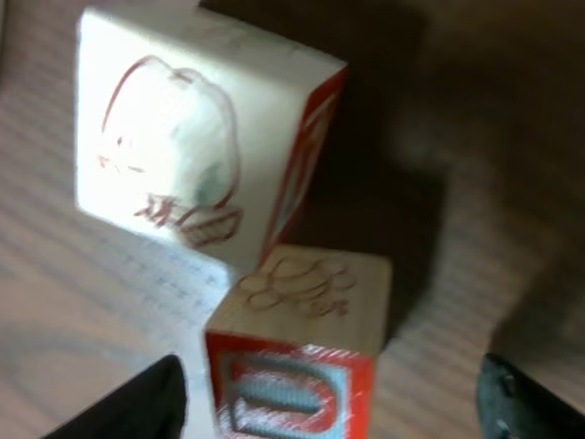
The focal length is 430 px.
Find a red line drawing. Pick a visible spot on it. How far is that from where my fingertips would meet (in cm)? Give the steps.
Where the fingertips would meet: pixel (323, 392), depth: about 9.5 cm
Red line drawing: pixel (306, 284), depth: about 8.1 cm
Forward = object depth - fingertip depth = 8.1 - 9.5 = -1.4 cm
Right of the fingertips: about -0.3 cm
Down from the fingertips: about -2.6 cm
Straight-line distance = sqrt(forward^2 + right^2 + down^2) = sqrt((-1.4)^2 + (-0.3)^2 + (-2.6)^2) = 3.0 cm
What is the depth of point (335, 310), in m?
0.074
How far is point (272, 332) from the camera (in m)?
0.069
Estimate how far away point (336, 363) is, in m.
0.067
